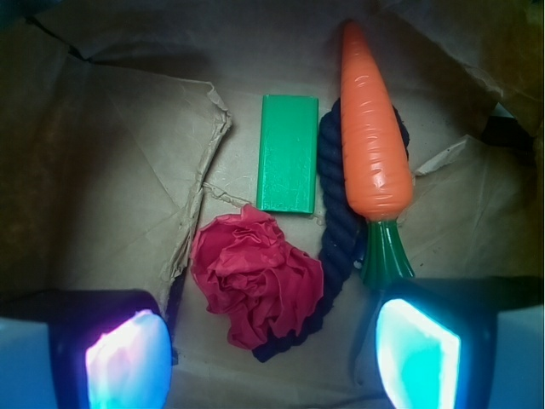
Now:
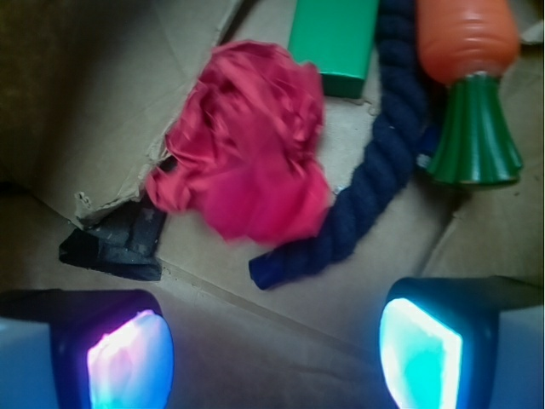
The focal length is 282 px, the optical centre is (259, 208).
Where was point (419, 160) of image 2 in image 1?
[355, 264]
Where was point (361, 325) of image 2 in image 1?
[331, 369]
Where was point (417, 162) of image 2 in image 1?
[354, 265]
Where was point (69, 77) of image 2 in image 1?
[66, 205]
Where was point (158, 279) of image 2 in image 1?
[178, 363]
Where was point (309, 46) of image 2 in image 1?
[273, 190]
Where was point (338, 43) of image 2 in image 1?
[292, 187]
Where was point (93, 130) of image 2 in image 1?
[100, 252]
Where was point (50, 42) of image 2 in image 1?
[43, 176]
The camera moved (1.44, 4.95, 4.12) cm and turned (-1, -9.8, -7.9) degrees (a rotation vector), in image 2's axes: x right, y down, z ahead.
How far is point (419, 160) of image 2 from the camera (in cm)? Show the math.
Match in image 1: (355, 264)
Lens distortion: small
Corrected for the turn = (355, 264) rotated by (1, 9.8, 7.9) degrees = (403, 280)
Shift in y = 280 - 160 = 120 px
Pixels from centre = 280 - 208 = 72 px
Depth = (focal length × move down - pixels from centre × move ahead) / shift = (282 × 4.95 - 72 × 4.12) / 120 = (1395.9 - 296.64) / 120 = 1099.26 / 120 = 9.2 cm
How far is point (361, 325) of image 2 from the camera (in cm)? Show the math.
Match in image 1: (331, 369)
Lens distortion: small
Corrected for the turn = (331, 369) rotated by (1, 9.8, 7.9) degrees = (360, 383)
Shift in y = 383 - 325 = 58 px
Pixels from centre = 383 - 208 = 175 px
Depth = (focal length × move down - pixels from centre × move ahead) / shift = (282 × 4.95 - 175 × 4.12) / 58 = (1395.9 - 721) / 58 = 674.9 / 58 = 11.6 cm
